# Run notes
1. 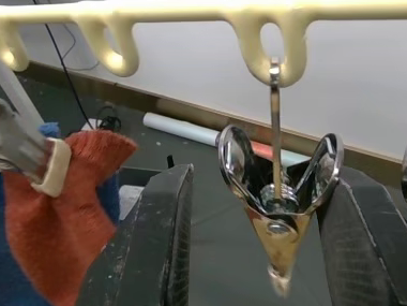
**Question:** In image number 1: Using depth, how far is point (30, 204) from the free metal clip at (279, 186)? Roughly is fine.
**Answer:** 0.12m

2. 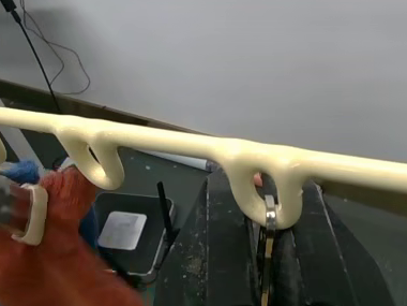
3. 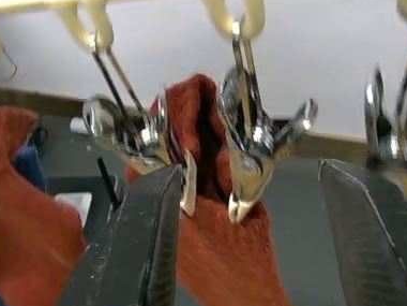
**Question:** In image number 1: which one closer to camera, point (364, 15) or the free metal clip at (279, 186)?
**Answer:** Point (364, 15)

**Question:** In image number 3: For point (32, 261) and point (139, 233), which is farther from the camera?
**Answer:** Point (32, 261)

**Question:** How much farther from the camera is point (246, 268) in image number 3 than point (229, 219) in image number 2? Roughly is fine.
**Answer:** 0.10m

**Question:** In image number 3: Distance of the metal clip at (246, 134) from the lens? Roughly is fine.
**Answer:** 0.12m

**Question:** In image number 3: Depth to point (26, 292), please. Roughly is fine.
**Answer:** 0.24m

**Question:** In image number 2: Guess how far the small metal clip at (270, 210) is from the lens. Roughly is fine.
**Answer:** 0.07m

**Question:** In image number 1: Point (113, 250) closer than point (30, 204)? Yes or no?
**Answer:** Yes

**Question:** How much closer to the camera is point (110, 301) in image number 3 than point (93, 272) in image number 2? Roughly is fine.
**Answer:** 0.09m

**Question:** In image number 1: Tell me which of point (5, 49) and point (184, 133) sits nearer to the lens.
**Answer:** Point (5, 49)

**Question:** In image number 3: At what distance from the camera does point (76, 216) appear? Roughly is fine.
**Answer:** 0.22m

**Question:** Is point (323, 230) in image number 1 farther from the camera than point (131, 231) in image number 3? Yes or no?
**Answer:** Yes

